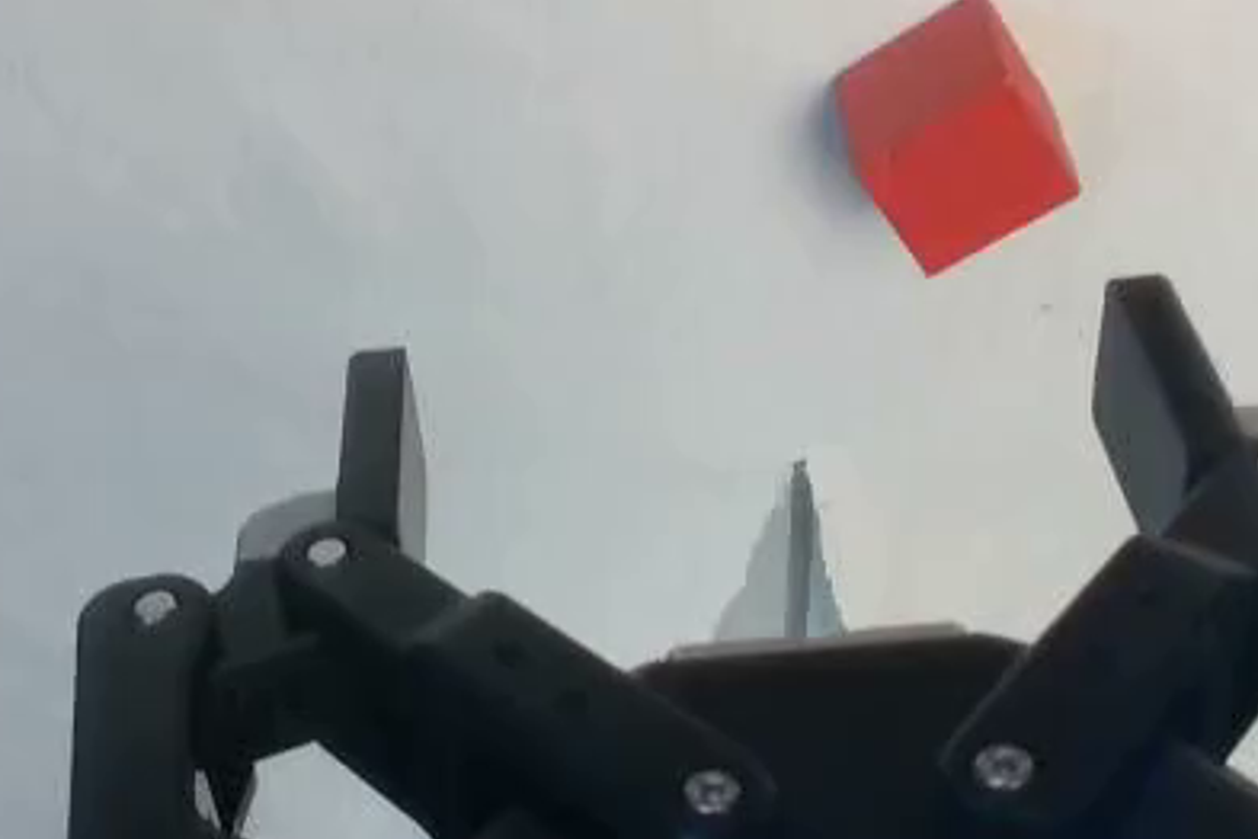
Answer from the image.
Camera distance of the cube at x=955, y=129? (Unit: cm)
Looks like 54.7 centimeters.

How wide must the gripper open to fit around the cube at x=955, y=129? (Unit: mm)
I'd say 58 millimeters.

